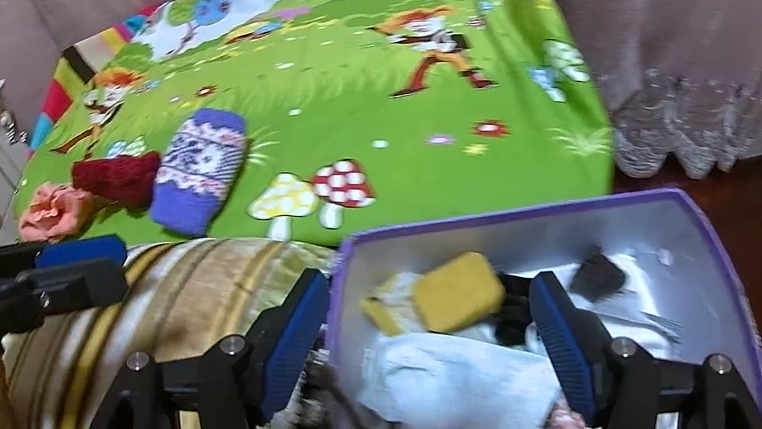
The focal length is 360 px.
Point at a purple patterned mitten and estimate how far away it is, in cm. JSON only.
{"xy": [196, 175], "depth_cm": 28.1}
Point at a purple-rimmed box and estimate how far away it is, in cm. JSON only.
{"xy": [693, 285], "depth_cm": 25.9}
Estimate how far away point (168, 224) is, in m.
0.262
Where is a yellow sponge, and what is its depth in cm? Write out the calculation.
Position in the image: (461, 290)
Opposite edges: (419, 312), (495, 274)
Size in the image = √((495 - 419)² + (312 - 274)²) = 85 px
Physical size ≈ 6.9 cm
Depth = focal length · physical size / size in the image = 360 · 6.9 / 85 = 29.2 cm
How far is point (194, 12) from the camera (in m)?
0.632
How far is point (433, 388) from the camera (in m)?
0.239
